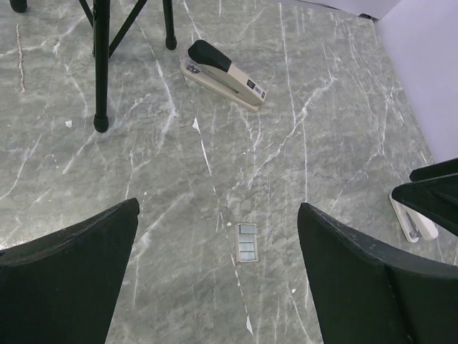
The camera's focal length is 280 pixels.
Seen from the wrist camera, the black tripod stand located at x=99, y=17 is offset from the fingertips by 11.8 centimetres left.
Laterally, the stapler located at x=207, y=66 lies away from the gripper tips by 3.0 centimetres left.
Along the gripper's pointing direction, the black tripod stand located at x=99, y=17 lies ahead of the fingertips by 19.7 centimetres.
Only counting the approach direction, the stapler located at x=207, y=66 is forward of the fingertip plane by 32.8 centimetres.
